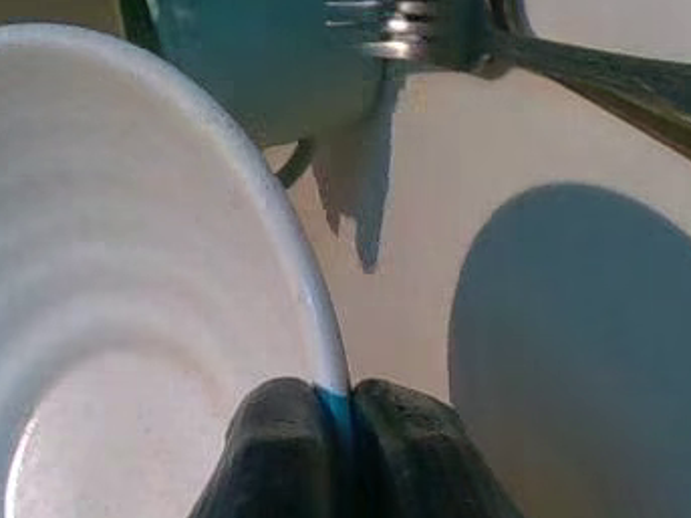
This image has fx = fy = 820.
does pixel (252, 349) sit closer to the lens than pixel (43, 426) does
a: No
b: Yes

b: Yes

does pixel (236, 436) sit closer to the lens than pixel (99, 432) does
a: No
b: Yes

b: Yes

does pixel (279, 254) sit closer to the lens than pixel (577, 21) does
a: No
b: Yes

b: Yes

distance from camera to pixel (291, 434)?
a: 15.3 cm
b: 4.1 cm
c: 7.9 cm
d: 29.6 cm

c: 7.9 cm

